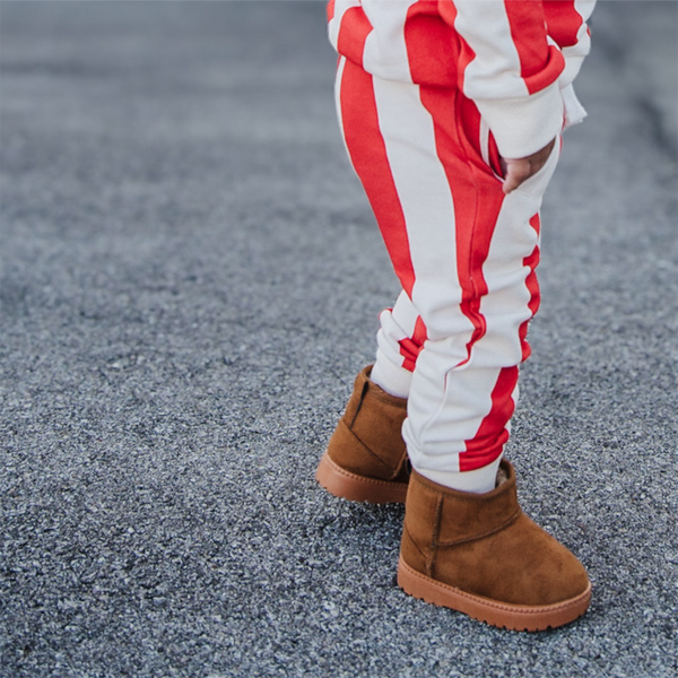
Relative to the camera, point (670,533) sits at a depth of 1.3 metres.
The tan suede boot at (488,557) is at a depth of 1.2 metres.
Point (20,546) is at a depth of 1.3 metres.
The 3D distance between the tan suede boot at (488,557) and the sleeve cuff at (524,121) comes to 0.4 metres.
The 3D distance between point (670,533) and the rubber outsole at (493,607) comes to 0.2 metres.
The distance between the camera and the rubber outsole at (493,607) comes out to 1.2 metres.
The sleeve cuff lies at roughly 1.0 metres from the camera.
